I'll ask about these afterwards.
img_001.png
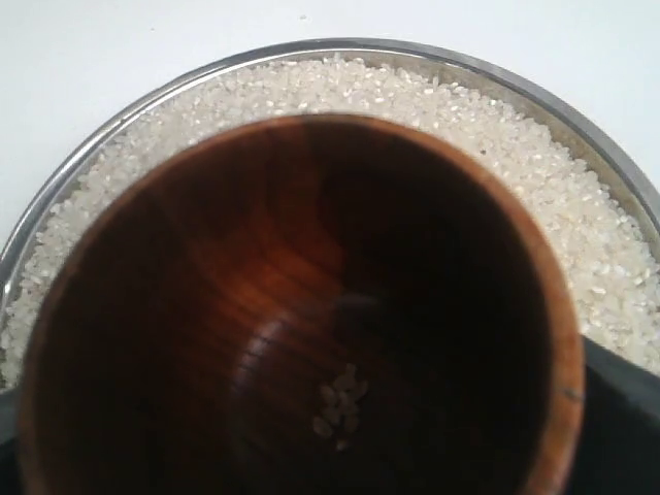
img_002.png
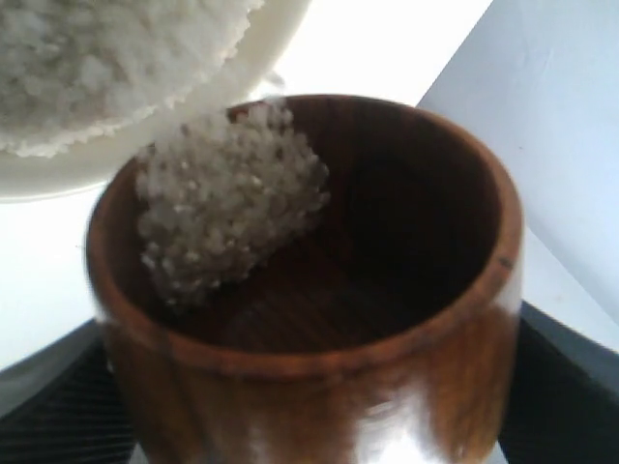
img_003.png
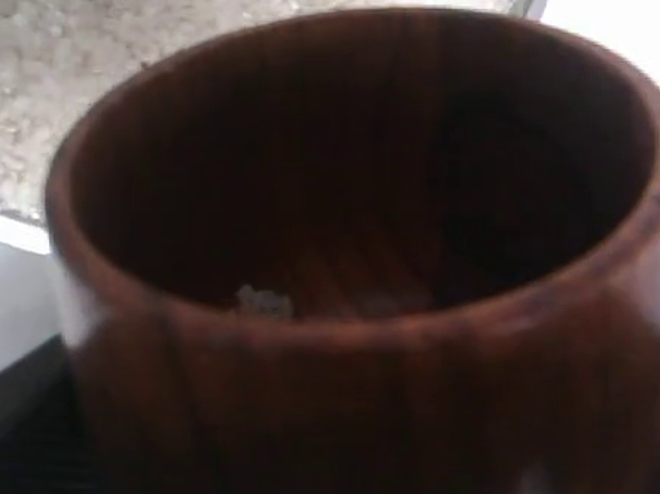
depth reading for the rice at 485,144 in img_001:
18.8cm.
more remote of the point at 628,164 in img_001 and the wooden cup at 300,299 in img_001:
The point at 628,164 in img_001.
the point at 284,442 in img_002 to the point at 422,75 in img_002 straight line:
37.7cm.
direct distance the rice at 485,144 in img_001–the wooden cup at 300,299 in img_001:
10.2cm.
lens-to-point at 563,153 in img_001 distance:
19.3cm.
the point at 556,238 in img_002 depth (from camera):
55.2cm.
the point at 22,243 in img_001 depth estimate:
18.4cm.
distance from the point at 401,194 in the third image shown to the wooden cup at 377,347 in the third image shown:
7.3cm.
